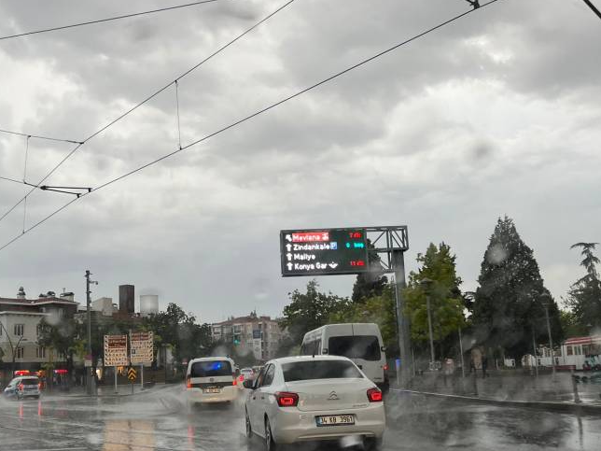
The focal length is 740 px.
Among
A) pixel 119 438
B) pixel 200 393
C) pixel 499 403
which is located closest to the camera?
pixel 119 438

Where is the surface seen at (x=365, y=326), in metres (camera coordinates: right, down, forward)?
(2.21, 3.46, 25.44)

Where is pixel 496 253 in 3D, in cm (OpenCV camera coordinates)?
(1996, 288, 7641)

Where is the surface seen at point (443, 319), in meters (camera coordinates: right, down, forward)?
(10.29, 6.80, 53.74)

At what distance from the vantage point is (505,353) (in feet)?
241

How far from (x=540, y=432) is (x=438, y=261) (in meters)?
43.2

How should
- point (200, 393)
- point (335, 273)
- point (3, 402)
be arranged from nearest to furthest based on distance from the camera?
point (200, 393), point (335, 273), point (3, 402)

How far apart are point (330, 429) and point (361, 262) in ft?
84.9

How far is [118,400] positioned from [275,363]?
3088 cm

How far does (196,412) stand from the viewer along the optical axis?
2372 cm

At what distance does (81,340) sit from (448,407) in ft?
201

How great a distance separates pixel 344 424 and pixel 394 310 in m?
53.1

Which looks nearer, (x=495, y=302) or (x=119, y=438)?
(x=119, y=438)

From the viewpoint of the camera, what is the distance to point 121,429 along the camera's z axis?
1721 centimetres

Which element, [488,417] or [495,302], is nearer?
[488,417]

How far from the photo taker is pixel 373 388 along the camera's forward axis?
10.6 metres

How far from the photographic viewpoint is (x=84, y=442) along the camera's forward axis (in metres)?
14.4

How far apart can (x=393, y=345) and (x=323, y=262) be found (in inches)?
1612

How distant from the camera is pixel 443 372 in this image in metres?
47.7

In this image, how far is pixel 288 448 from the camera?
11.9 m

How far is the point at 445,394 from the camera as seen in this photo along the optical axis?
28.4 meters

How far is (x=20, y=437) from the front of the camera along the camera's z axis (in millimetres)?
16248

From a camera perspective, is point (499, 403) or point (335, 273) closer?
point (499, 403)
